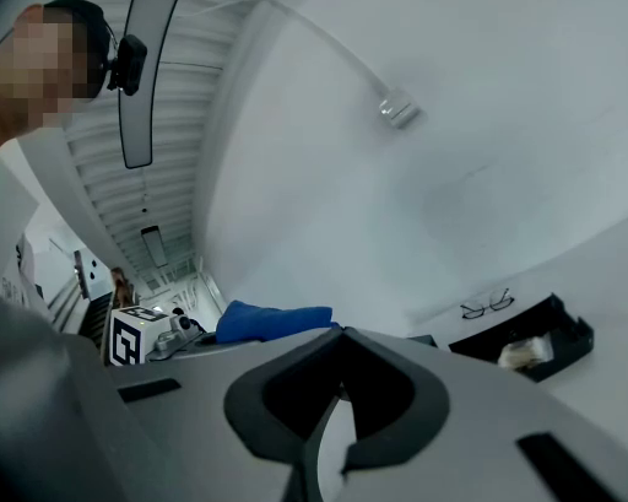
Looking through the camera, the point at 400,190 is about 19 inches away.
The Euclidean distance from the point at 321,227 to the point at 428,167 measures 18 inches.
The point at 442,274 has a depth from the camera of 19 inches.
As the crow flies, the point at 399,169 to the point at 276,264 is 35 inches.
The distance between the lens and the point at 321,227 is 30 inches.
The depth of the point at 385,140 is 18 inches.
Relative to the point at 428,167, the point at 276,264 is further back by 29 inches.
